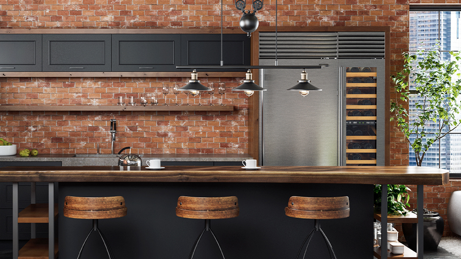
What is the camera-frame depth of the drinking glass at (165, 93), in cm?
699.6
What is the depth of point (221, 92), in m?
7.062
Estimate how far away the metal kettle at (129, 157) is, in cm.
485.7
